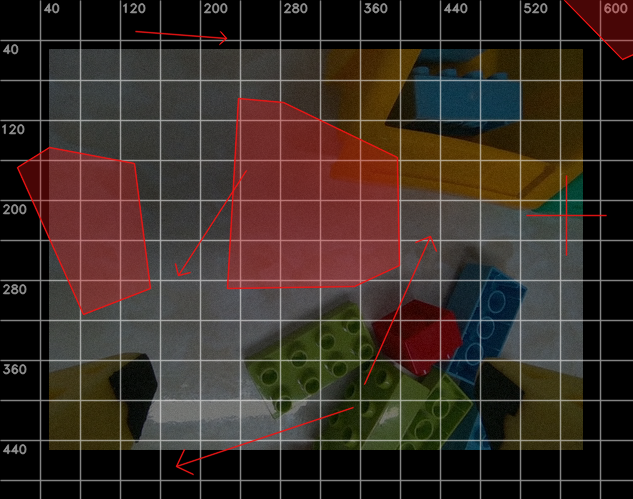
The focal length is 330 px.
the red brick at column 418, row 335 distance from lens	158 mm
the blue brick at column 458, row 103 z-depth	153 mm
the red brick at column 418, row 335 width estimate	41 mm
